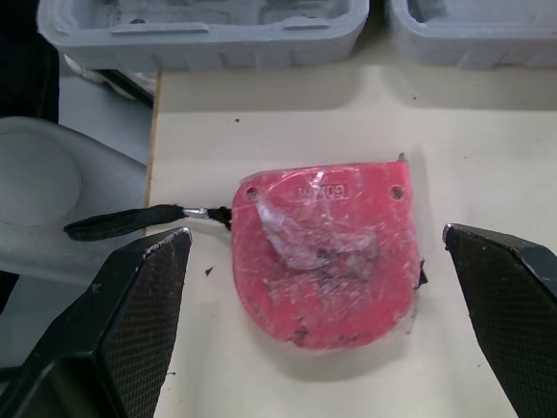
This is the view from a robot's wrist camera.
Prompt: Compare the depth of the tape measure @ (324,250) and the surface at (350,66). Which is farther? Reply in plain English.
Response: My answer is the surface at (350,66).

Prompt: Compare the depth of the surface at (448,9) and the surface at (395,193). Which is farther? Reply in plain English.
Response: My answer is the surface at (448,9).

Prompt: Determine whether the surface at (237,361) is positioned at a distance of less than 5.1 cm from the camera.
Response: No.

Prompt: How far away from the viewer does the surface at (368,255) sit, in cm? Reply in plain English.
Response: 10.9 cm from the camera.

